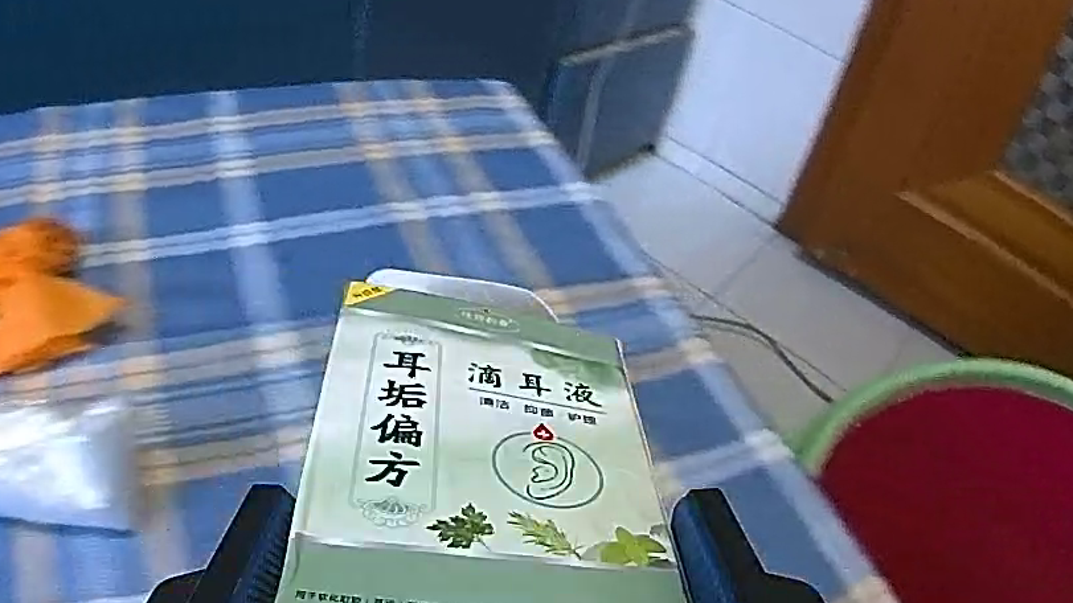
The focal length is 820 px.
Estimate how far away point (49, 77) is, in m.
0.566
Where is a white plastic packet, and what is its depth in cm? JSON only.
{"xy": [23, 459], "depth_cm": 19.2}
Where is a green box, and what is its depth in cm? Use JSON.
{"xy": [479, 597], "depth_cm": 10.0}
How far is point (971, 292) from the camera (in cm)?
118.3
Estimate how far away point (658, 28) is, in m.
1.301
